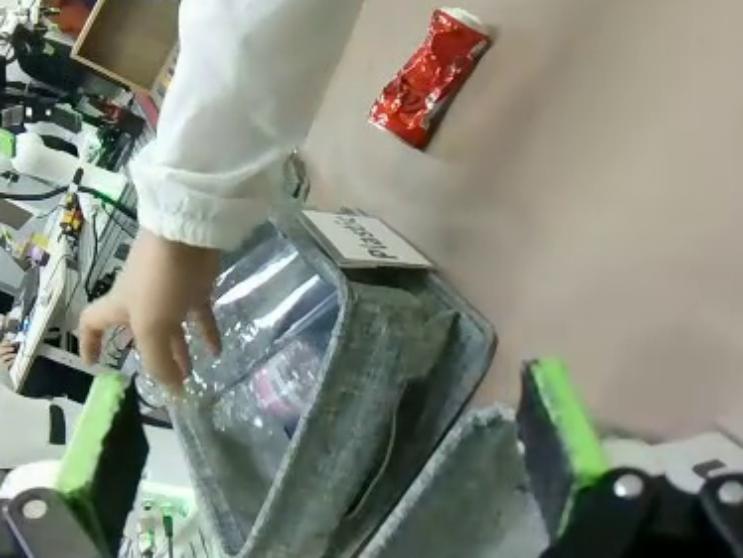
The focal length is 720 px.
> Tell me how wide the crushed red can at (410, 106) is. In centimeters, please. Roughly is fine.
~5 centimeters
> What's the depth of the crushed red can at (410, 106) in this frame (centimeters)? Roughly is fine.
~61 centimeters
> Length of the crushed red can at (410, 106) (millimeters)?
~121 millimeters
